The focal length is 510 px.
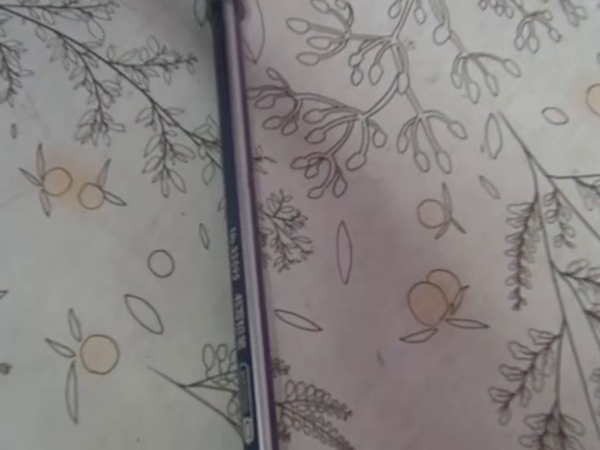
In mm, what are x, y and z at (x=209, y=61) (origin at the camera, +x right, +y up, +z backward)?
(-23, 38, -133)

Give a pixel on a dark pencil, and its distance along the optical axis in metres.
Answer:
(242, 287), 0.111 metres

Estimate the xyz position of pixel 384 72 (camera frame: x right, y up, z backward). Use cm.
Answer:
(2.1, 3.5, -13.6)

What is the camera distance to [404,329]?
0.367 ft

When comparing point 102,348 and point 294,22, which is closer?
point 102,348

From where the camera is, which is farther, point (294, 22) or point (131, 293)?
point (294, 22)

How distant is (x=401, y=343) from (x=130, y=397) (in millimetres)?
59

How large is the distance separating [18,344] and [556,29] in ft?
0.50

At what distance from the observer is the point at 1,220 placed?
0.11 metres

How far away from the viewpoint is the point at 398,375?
4.25 inches

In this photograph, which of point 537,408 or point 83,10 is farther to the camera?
point 83,10

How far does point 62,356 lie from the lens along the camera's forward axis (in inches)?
4.09

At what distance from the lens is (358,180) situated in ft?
0.41

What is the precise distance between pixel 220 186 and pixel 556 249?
3.12 inches

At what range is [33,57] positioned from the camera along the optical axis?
13.0 centimetres

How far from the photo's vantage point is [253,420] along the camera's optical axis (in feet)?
0.33

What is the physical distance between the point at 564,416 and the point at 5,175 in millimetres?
135

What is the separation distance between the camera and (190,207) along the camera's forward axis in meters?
0.12
